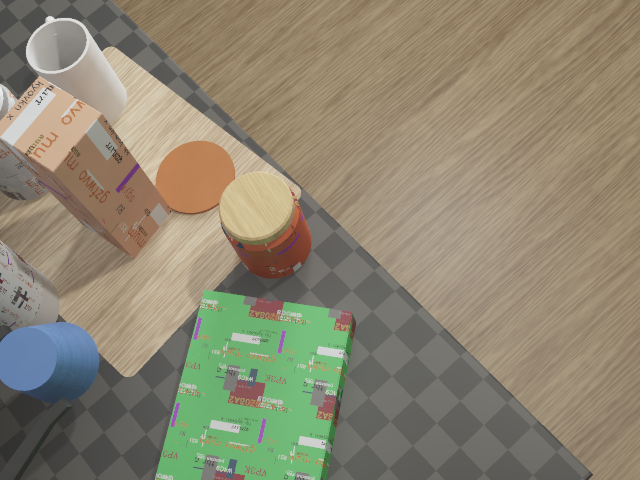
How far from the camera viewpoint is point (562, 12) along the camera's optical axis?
6.661 feet

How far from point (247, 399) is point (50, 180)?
10.38 inches

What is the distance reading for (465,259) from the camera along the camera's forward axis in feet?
6.001

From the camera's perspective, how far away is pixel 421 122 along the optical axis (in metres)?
1.971

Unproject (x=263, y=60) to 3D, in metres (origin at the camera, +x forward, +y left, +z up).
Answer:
(2.100, 0.138, 0.439)

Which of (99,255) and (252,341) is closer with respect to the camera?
(252,341)

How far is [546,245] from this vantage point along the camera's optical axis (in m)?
1.815

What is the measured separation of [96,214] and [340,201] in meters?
1.161

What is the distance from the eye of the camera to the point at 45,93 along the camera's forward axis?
2.428 feet

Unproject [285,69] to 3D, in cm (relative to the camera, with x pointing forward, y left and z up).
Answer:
(208.0, 8.4, 41.3)

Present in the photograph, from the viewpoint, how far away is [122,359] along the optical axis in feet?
2.787

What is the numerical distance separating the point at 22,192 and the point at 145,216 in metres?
0.149

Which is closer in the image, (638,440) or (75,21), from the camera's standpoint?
(75,21)

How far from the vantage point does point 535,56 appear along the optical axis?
1.995 meters

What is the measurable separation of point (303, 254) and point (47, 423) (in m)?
0.282

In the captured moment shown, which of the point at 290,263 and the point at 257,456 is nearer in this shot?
the point at 257,456

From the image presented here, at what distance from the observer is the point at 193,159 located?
92.1 centimetres
